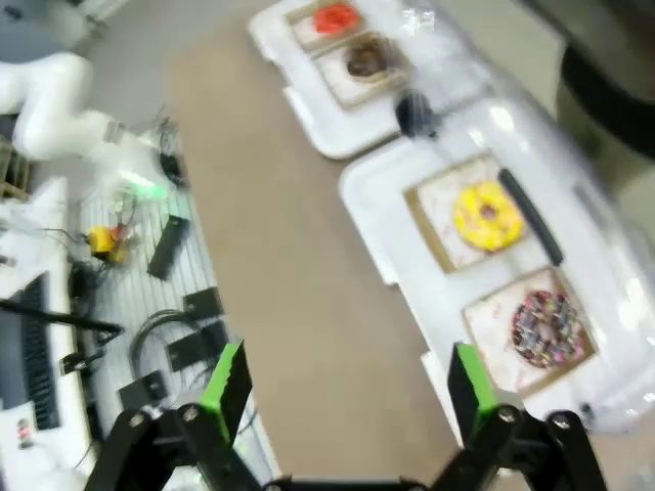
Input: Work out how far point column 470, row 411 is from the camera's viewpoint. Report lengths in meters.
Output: 0.109 meters.
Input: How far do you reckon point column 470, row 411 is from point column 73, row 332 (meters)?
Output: 1.034 meters.
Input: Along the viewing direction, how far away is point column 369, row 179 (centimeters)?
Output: 53.6 centimeters.
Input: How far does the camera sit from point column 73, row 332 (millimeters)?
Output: 811 millimeters.
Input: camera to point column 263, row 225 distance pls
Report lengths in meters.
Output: 0.578 meters.
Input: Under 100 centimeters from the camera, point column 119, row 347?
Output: Yes.
